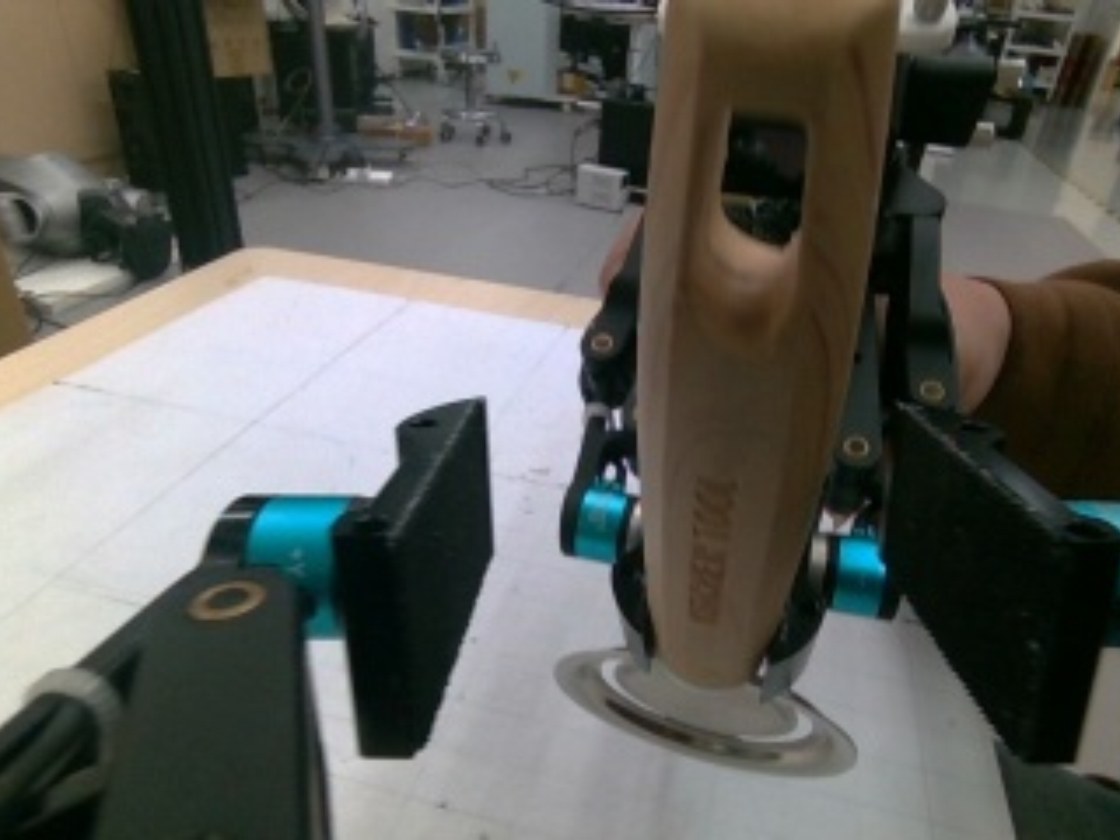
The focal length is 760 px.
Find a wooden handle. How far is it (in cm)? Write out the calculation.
Location: (754, 306)
Edge pixels: (640, 326), (853, 348)
Span in pixels = sqrt((853 - 640)**2 + (348 - 326)**2) = 214 px
Physical span ~ 2.6 cm
Distance = focal length * physical span / span in pixels = 760 * 2.6 / 214 = 9.2 cm
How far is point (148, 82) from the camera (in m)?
1.186
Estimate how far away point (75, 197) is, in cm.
212.2
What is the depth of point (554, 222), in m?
2.988
